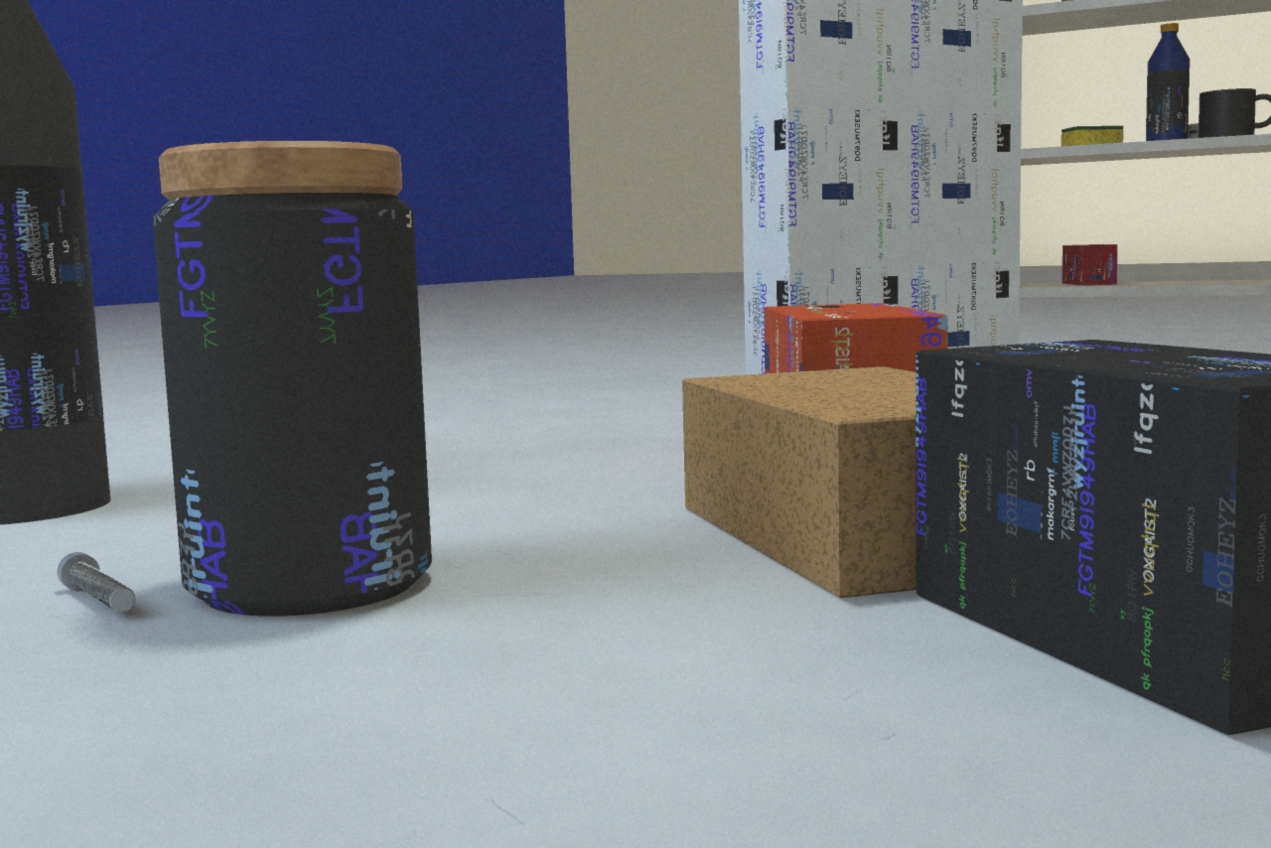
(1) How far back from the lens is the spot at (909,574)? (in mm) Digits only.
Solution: 396
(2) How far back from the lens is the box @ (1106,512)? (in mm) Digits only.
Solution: 306
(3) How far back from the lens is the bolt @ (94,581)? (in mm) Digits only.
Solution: 405
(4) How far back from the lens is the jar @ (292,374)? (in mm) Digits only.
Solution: 376
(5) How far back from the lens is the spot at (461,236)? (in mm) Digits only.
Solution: 4931
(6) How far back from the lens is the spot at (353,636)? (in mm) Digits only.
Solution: 368
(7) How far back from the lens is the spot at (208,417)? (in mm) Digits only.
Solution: 381
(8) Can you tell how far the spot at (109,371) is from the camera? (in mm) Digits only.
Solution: 1305
